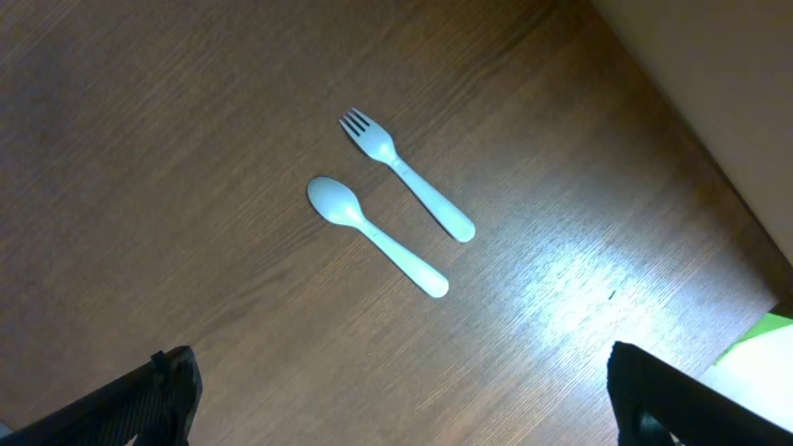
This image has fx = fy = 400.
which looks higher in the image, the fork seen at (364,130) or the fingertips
The fork seen at (364,130).
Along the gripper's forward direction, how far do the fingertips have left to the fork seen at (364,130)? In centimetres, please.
Approximately 28.3 cm.
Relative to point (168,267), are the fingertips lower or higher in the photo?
Lower.
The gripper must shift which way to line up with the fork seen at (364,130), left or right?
Left.
